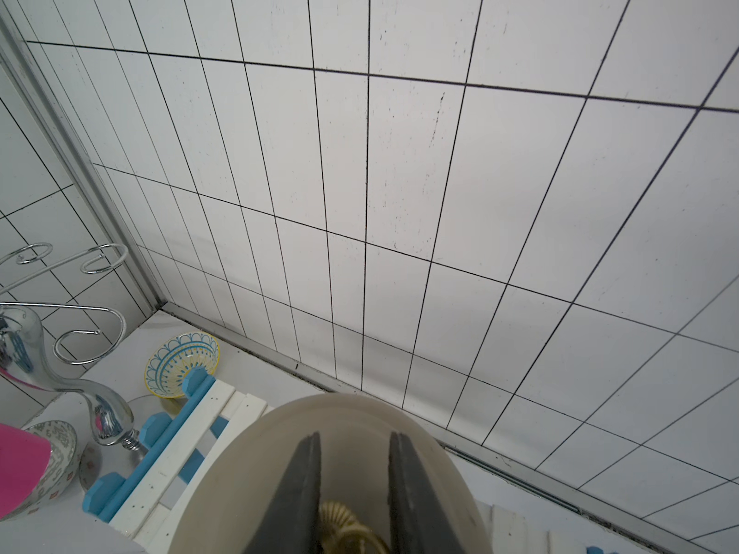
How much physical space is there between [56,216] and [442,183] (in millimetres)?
643

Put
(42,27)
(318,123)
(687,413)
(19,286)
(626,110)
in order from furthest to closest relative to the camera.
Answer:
(19,286), (42,27), (687,413), (318,123), (626,110)

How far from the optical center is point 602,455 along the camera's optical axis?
0.408 m

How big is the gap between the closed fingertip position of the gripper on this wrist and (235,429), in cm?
17.1

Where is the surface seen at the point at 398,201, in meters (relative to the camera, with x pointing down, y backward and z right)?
(-0.069, -0.310, 0.028)

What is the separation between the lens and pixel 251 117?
0.320 meters

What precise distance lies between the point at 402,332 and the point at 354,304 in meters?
0.075

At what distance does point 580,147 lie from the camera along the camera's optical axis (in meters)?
0.227

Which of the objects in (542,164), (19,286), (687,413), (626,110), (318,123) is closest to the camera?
(626,110)

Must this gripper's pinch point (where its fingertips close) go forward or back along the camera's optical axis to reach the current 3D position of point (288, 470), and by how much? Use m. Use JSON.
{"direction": "back", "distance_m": 0.026}

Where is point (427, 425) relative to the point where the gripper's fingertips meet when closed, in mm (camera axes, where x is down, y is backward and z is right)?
(182, -430, 100)

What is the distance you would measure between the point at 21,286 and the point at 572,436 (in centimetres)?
85.3

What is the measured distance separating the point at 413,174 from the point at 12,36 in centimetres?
56.9

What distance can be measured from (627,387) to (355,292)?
0.309 meters

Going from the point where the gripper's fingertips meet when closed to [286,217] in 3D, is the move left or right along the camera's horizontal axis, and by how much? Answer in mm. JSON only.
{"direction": "left", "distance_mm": 101}

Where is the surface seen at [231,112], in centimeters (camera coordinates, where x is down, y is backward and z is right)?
(-16.5, -32.7, -15.0)

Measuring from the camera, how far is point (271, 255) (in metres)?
0.446

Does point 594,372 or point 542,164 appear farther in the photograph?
point 594,372

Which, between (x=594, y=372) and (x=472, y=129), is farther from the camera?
(x=594, y=372)

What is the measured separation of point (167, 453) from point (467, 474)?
0.411 metres

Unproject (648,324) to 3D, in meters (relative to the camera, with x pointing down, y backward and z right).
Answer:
(0.039, -0.283, 0.243)

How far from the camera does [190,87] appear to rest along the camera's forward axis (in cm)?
32.8

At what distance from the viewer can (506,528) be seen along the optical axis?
18.8cm

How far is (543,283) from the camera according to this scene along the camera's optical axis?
0.300 meters

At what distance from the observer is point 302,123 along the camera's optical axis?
0.301 meters

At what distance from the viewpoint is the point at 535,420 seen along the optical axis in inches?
16.64

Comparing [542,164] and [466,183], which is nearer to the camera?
[542,164]
